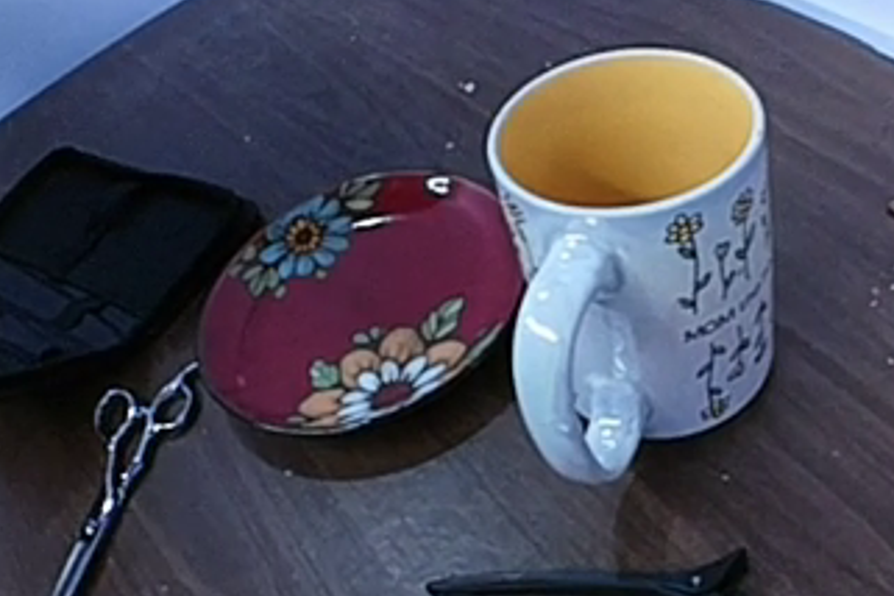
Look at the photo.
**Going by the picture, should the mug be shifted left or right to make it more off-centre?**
Right.

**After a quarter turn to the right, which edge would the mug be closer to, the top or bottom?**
Bottom.

